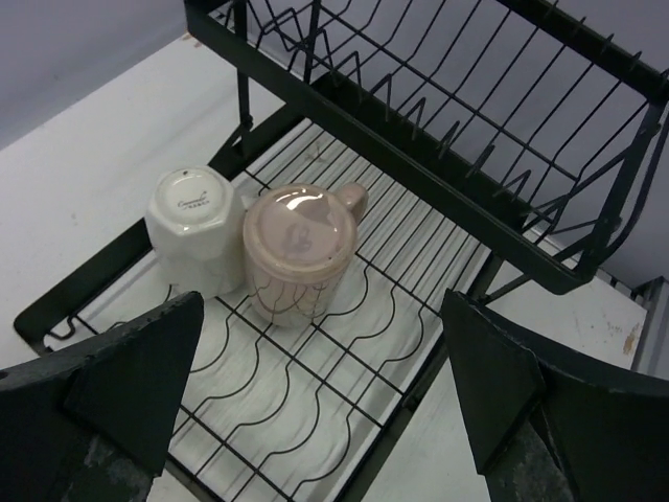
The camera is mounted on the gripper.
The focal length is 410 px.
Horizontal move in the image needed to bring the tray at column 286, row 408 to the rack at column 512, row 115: right.
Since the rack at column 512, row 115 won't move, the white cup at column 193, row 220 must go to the right in the image to meet it.
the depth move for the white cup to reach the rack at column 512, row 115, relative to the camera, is farther
